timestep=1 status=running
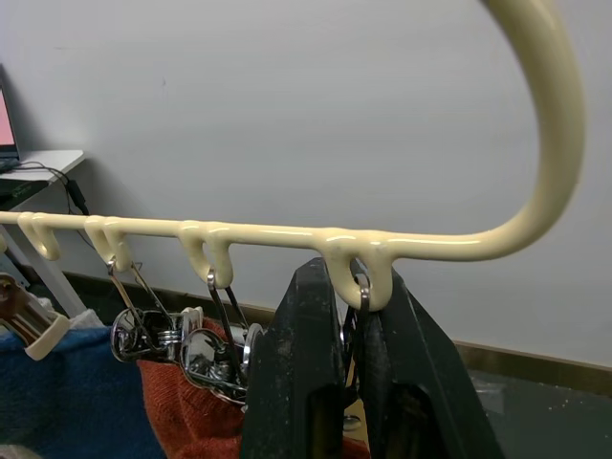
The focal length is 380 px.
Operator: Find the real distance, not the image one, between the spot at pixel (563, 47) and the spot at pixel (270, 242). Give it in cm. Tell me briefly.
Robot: 6.2 cm or so.
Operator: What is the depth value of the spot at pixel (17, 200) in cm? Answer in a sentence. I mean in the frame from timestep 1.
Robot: That's 78.9 cm.
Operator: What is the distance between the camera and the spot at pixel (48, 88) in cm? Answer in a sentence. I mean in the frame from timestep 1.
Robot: The spot at pixel (48, 88) sits about 83.2 cm away.
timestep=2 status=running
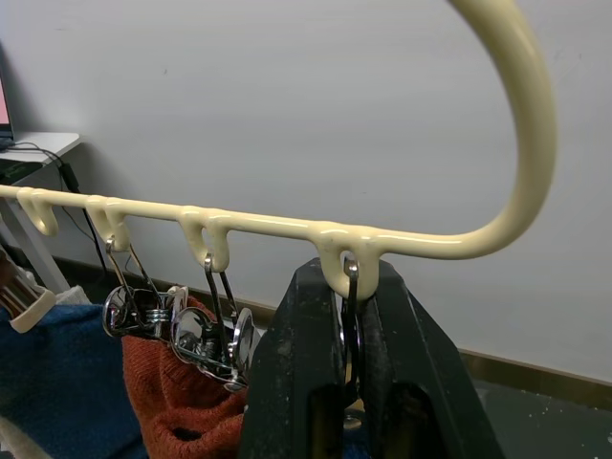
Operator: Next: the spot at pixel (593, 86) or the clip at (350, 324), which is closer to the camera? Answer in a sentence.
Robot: It's the clip at (350, 324).
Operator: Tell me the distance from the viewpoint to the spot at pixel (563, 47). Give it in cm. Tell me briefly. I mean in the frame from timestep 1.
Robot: 5.5 cm.
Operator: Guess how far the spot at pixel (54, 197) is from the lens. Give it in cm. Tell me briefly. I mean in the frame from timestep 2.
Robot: Depth: 11.0 cm.
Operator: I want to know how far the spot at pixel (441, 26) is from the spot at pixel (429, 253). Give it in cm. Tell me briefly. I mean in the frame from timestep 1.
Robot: Around 57.8 cm, point to point.
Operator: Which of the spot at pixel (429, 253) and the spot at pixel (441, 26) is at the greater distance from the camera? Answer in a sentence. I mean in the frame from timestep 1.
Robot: The spot at pixel (441, 26) is the more distant one.
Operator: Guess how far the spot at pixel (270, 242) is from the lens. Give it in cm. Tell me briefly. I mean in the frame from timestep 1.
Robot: Somewhere near 8.2 cm.
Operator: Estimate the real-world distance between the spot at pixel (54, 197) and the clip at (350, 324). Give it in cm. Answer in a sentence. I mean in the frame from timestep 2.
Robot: It's about 9.5 cm.
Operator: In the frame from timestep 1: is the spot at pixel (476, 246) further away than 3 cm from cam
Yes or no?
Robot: yes
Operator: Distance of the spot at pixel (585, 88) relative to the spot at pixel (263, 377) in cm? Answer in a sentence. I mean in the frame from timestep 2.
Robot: It's about 65.6 cm.
